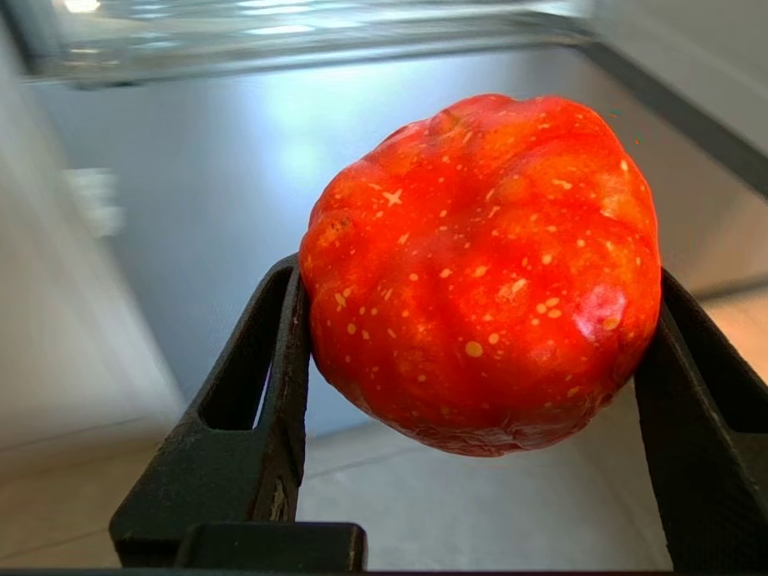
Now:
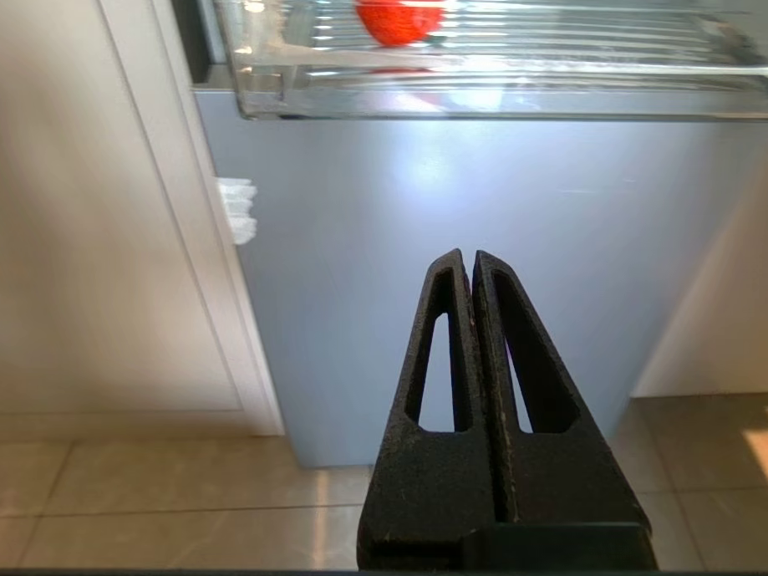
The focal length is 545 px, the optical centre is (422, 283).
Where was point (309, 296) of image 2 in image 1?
[188, 278]
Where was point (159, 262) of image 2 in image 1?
[23, 273]
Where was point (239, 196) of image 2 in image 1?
[97, 186]
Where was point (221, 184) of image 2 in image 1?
[72, 176]
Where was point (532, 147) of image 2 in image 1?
[369, 102]
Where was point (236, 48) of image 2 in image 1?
[57, 25]
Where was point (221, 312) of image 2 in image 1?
[102, 316]
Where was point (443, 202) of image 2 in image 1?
[299, 165]
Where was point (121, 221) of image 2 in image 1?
out of view
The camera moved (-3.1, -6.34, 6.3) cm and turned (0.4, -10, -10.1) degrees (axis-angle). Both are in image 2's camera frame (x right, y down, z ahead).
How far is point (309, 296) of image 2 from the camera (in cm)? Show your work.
Same point in image 1: (188, 278)
Lens distortion: small
Without the rotation = (188, 278) rotated by (-0.4, 10, 10.1) degrees = (297, 251)
Disparity in y = 251 - 296 = -45 px
Pixels from centre = 251 - 283 = -32 px
Depth = (focal length · move down - pixels from centre · move ahead) / disparity = (545 · (-6.34) - (-32) · 6.3) / (-45) = (-3455.3 - (-201.6)) / (-45) = -3253.7 / (-45) = 72.3 cm
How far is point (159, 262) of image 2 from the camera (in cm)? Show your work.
Same point in image 1: (23, 273)
Lens distortion: small
Without the rotation = (23, 273) rotated by (-0.4, 10, 10.1) degrees = (160, 223)
Disparity in y = 223 - 262 = -39 px
Pixels from centre = 223 - 283 = -60 px
Depth = (focal length · move down - pixels from centre · move ahead) / disparity = (545 · (-6.34) - (-60) · 6.3) / (-39) = (-3455.3 - (-378)) / (-39) = -3077.3 / (-39) = 78.9 cm
